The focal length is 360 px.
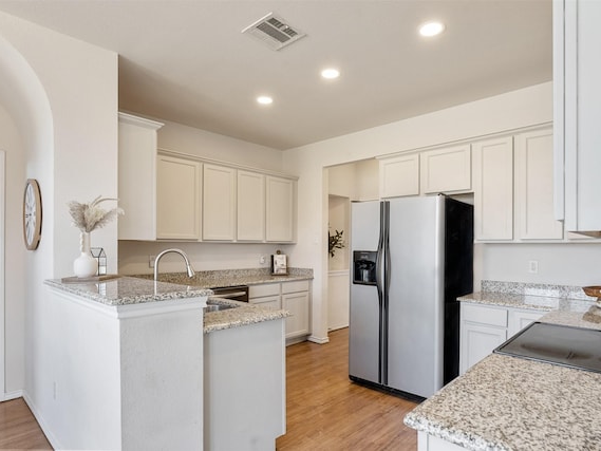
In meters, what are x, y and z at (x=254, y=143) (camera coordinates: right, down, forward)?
(-0.64, -1.14, 5.05)

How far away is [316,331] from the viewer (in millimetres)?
4839

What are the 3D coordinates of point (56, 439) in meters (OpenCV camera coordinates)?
(-1.52, 1.34, 2.33)

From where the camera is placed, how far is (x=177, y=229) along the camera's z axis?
393cm

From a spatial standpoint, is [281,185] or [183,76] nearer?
[183,76]

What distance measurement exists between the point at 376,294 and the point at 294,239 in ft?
6.61

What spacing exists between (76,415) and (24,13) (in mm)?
2311

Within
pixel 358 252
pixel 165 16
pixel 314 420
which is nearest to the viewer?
pixel 165 16

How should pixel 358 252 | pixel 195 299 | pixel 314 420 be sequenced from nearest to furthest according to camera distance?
pixel 195 299 < pixel 314 420 < pixel 358 252

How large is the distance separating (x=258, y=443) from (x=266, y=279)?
255 cm

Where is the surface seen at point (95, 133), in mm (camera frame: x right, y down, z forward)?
(-1390, -625, 2532)

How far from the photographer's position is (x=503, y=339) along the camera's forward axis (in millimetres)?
2756

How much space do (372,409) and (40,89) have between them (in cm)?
327

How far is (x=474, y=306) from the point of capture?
2.94 m

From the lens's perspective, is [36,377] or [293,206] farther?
[293,206]

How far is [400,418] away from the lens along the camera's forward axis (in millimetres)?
2732

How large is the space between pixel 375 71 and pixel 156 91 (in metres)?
1.93

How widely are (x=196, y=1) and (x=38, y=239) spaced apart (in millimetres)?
1886

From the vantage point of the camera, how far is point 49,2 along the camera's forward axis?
2.10 meters

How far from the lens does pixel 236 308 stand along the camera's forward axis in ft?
7.44

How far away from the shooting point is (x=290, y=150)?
5330mm

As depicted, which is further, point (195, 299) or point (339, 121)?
point (339, 121)

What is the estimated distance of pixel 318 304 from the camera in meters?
4.83
